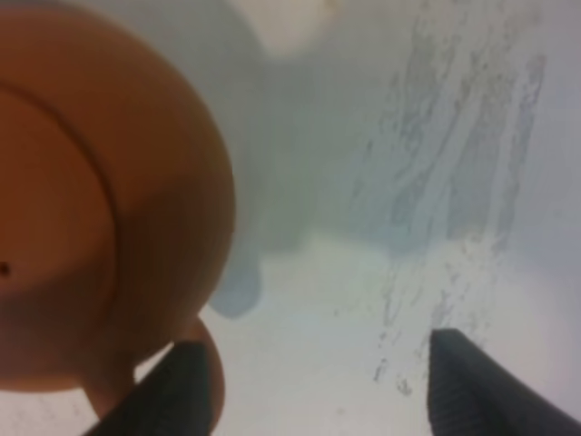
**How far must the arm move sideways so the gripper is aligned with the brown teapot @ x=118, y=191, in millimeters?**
For the brown teapot @ x=118, y=191: 36 mm left.

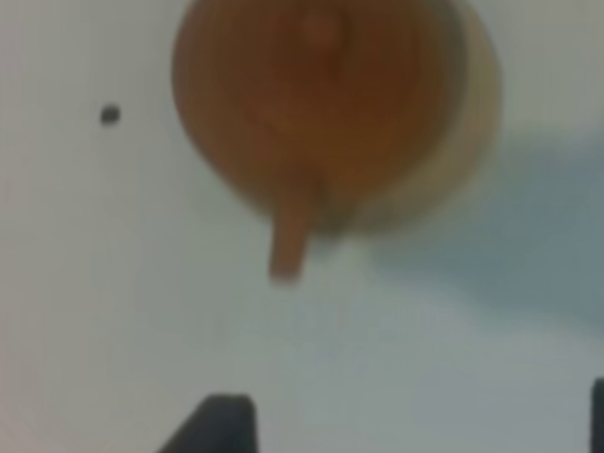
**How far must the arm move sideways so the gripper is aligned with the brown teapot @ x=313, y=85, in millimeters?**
For the brown teapot @ x=313, y=85: 18 mm left.

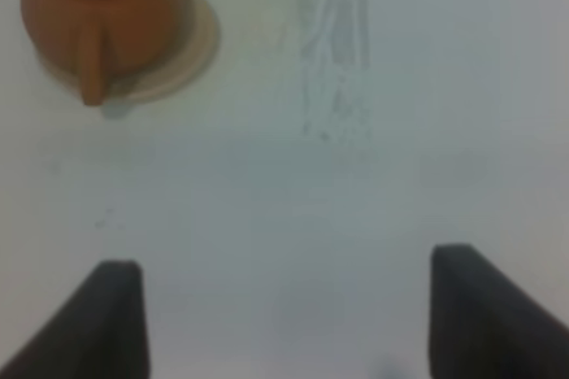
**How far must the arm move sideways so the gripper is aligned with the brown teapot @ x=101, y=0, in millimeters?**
For the brown teapot @ x=101, y=0: 73 mm left.

